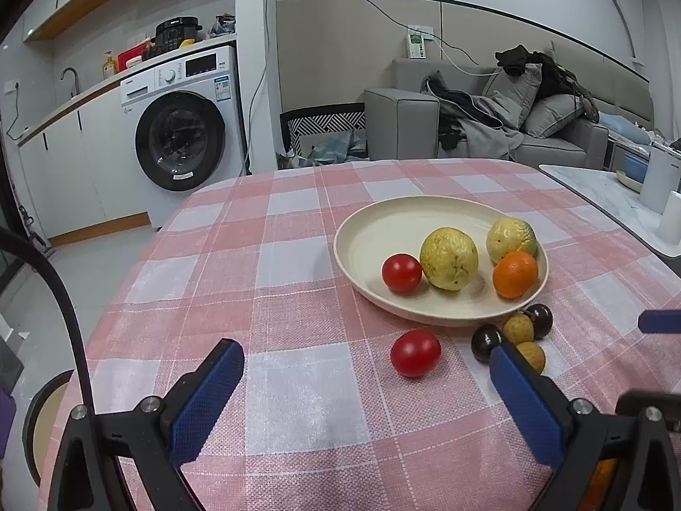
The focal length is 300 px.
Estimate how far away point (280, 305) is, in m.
0.234
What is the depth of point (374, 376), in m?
0.178
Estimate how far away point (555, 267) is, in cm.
26.3
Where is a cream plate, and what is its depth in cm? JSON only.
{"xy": [383, 229], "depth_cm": 31.5}
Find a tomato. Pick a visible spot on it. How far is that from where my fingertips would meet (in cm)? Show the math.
Where the fingertips would meet: pixel (365, 332), depth ≈ 13.1 cm
Tomato: pixel (415, 354), depth ≈ 16.4 cm
Ahead = object depth − fingertip depth = 16.4 − 13.1 = 3.3 cm
Right of the fingertips ≈ 2.9 cm
Down from the fingertips ≈ 2.3 cm
Distance = √(ahead² + right² + down²) = √(3.3² + 2.9² + 2.3²) = 5.0 cm
